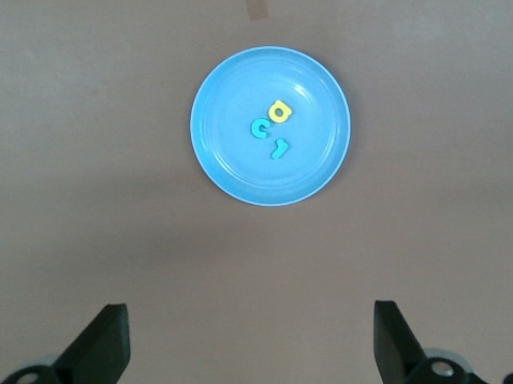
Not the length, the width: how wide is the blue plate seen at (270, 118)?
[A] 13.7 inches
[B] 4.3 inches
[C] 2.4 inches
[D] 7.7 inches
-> D
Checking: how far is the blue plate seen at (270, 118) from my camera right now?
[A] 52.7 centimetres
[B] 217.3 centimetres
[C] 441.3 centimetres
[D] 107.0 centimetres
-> A
